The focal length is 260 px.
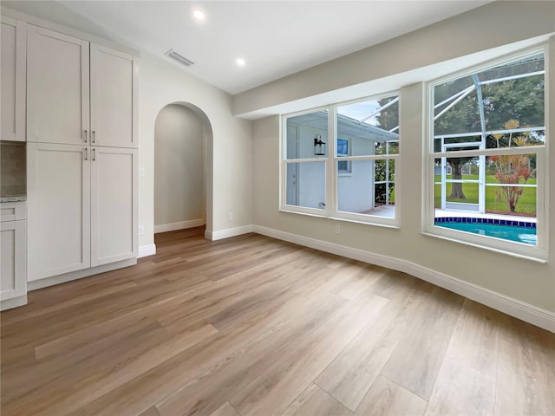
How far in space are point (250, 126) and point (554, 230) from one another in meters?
4.36

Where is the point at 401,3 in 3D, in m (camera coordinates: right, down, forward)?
(1.08, -1.79, 2.26)

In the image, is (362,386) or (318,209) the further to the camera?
(318,209)

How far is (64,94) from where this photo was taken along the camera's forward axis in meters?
2.59

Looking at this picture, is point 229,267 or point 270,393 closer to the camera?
point 270,393

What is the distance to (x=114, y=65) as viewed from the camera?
2.92 meters

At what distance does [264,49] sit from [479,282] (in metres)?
3.45

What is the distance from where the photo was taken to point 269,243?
4281mm

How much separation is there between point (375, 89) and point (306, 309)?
2660 millimetres

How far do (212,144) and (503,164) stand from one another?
3.83 meters

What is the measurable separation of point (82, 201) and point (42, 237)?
480mm

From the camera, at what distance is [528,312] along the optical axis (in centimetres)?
203

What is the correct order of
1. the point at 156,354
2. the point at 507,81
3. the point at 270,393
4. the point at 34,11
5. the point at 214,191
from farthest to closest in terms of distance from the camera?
the point at 214,191
the point at 34,11
the point at 507,81
the point at 156,354
the point at 270,393

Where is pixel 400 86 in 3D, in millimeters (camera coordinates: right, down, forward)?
(1417, -1407, 2969)

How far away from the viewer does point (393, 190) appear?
327 cm

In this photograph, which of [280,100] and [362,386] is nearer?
[362,386]

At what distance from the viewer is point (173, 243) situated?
14.2 ft

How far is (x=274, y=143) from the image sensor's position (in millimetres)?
4613

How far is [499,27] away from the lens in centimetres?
205

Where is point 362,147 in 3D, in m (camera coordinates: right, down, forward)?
(1.20, -0.85, 3.62)

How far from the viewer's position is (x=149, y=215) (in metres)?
3.70

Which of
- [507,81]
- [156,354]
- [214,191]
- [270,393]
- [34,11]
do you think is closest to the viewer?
[270,393]

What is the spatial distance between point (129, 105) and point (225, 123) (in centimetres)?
173
